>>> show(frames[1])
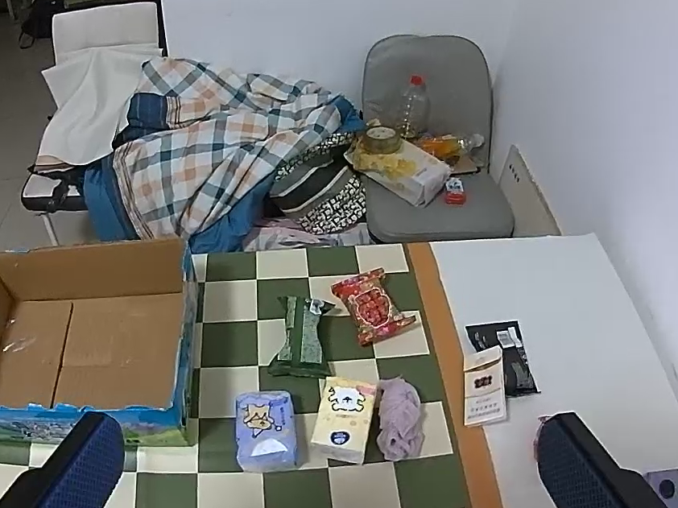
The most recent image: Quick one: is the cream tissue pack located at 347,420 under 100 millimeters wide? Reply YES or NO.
YES

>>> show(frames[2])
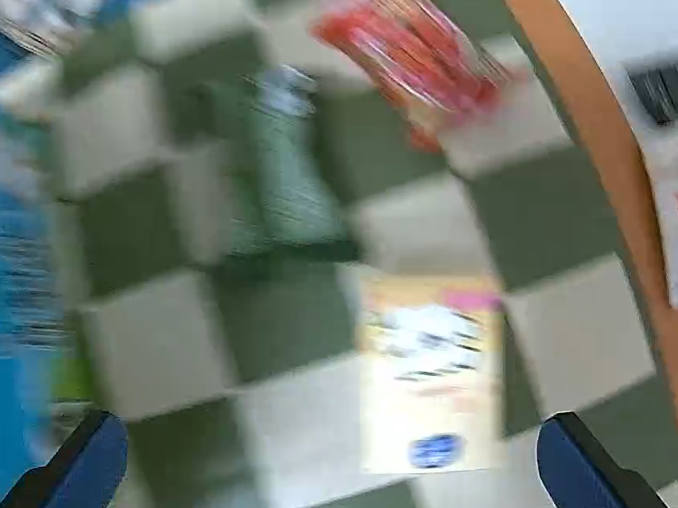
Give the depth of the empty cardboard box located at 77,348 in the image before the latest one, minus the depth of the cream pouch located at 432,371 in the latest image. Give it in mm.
422 millimeters

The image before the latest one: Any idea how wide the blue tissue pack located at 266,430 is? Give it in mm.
73 millimeters

